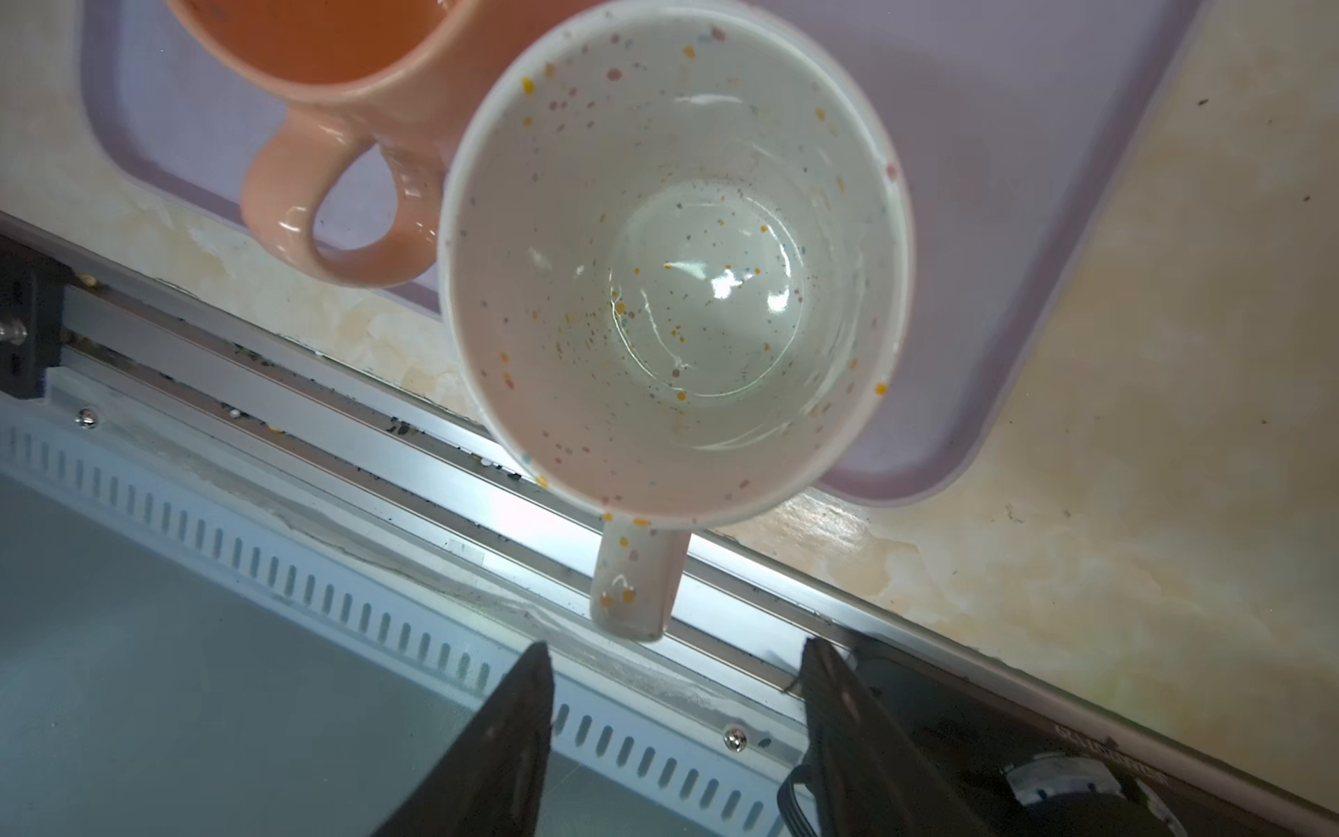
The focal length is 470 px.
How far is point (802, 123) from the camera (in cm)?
9.3
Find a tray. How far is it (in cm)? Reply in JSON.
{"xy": [1011, 91], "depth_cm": 15.1}
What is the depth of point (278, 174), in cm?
10.6
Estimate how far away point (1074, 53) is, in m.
0.146
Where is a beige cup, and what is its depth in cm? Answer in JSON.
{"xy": [383, 74], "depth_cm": 8.9}
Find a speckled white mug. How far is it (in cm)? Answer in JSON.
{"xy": [676, 254], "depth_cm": 16.7}
